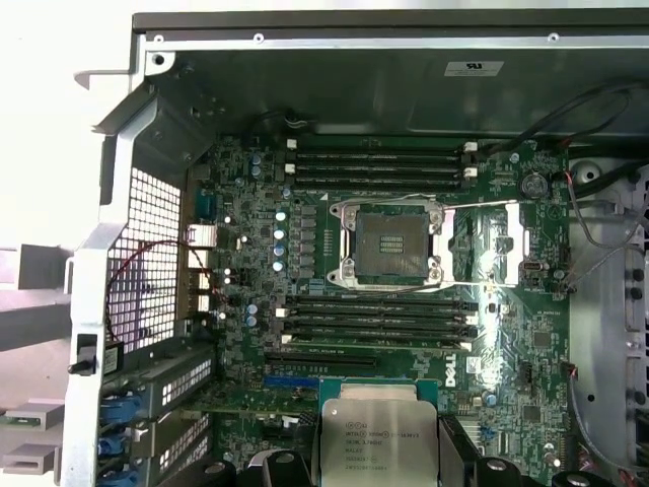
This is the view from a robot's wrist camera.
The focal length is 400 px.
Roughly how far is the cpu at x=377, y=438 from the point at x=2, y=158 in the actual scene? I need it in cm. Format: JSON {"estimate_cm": 42.8}
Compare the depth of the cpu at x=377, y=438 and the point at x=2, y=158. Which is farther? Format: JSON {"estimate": "point at x=2, y=158"}
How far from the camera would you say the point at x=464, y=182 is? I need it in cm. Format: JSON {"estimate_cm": 31.2}
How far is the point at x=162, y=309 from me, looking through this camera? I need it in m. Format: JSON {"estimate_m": 0.279}
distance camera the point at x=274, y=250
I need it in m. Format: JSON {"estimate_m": 0.324}
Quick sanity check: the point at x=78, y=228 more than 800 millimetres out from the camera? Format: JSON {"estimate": false}
